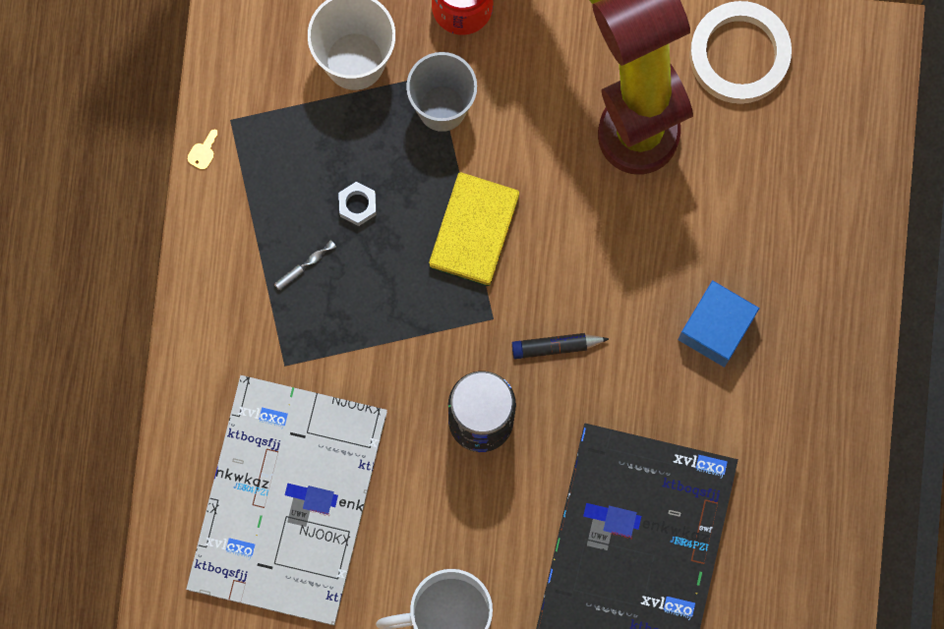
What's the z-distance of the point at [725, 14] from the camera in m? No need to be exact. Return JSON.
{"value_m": 3.3}
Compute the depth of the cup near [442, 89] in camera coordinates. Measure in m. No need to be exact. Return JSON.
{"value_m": 3.3}
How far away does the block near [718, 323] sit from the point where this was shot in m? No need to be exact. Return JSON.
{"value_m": 3.2}
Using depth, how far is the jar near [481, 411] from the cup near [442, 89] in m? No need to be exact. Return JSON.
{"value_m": 0.4}
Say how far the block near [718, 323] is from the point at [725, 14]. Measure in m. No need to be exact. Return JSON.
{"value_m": 0.3}
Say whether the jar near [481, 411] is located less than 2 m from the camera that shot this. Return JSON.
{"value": false}
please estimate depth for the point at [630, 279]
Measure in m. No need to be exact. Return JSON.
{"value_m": 3.3}
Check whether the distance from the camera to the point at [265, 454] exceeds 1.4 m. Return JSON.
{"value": true}
